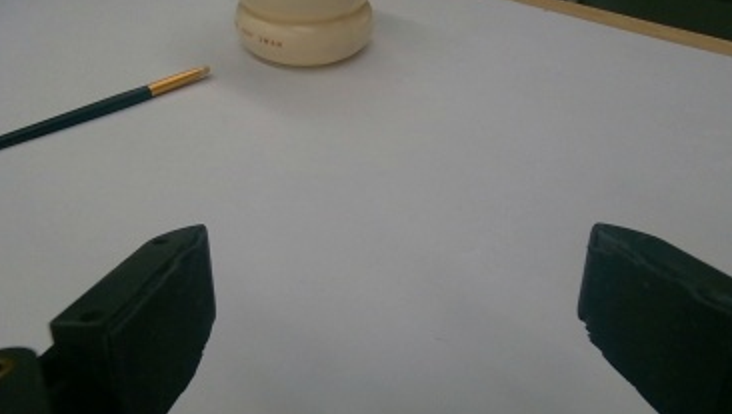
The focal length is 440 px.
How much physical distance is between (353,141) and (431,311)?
11.8 centimetres

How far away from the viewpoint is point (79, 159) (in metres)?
0.233

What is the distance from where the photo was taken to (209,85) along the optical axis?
0.952 ft

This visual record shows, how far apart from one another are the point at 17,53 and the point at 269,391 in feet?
1.060

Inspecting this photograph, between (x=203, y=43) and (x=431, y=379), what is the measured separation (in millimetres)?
296

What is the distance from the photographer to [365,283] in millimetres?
188

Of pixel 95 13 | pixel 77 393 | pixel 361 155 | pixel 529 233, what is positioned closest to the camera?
pixel 77 393

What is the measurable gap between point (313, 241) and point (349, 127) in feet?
0.305

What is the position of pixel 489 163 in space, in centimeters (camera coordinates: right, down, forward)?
(7.0, -2.5, 25.2)

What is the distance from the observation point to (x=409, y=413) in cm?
15.1

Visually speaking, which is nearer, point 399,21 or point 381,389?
point 381,389

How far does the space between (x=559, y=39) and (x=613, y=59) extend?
47 mm

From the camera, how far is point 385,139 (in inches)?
10.29

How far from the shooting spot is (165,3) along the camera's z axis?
1.248 ft

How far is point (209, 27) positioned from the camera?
0.352 metres

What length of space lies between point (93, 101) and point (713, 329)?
12.48 inches

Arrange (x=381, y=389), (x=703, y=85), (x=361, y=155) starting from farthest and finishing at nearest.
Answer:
(x=703, y=85), (x=361, y=155), (x=381, y=389)

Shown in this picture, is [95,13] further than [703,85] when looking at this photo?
Yes

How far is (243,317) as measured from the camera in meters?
0.172

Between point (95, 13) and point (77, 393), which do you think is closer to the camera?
point (77, 393)

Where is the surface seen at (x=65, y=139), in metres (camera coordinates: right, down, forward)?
(-0.173, -0.039, 0.244)

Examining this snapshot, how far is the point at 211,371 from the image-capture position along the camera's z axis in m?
0.156

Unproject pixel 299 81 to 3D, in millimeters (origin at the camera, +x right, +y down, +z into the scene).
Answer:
(-47, -87, 301)
